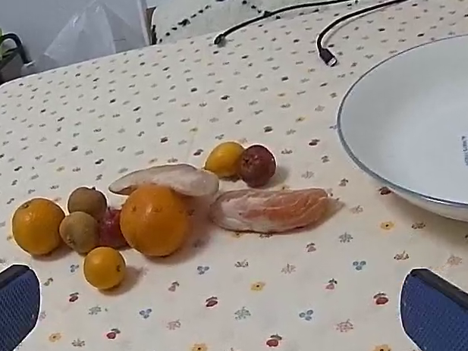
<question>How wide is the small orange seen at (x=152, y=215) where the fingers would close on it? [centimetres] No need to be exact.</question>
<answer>4 centimetres</answer>
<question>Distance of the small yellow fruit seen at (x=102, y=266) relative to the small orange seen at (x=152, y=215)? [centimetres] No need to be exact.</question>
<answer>4 centimetres</answer>
